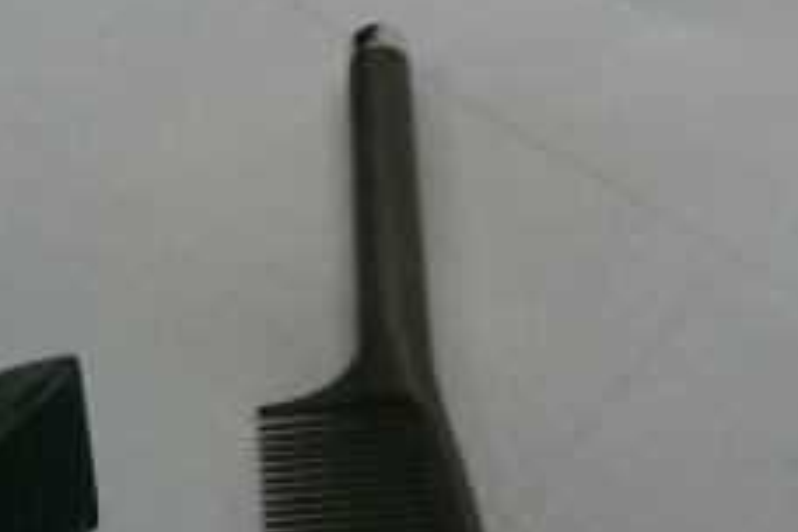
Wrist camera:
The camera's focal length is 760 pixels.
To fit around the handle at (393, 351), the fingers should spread 1.6 centimetres.
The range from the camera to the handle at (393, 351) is 18.6 centimetres.
